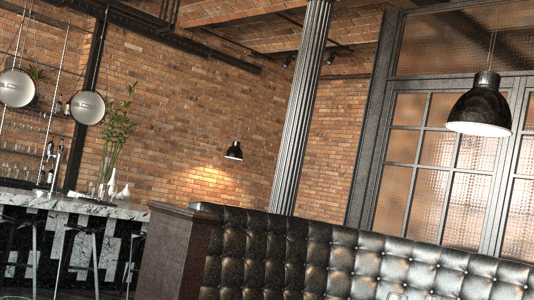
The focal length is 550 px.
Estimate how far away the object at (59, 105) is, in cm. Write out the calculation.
Edge pixels: (60, 94), (60, 113)
Actual size ≈ 24.9 cm
Apparent size = 113 - 94 = 19 px
Depth = focal length × actual size / apparent size = 550 × 24.9 / 19 = 720.8 cm
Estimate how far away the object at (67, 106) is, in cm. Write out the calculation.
Edge pixels: (68, 98), (68, 116)
Actual size ≈ 24.2 cm
Apparent size = 116 - 98 = 18 px
Depth = focal length × actual size / apparent size = 550 × 24.2 / 18 = 739.4 cm
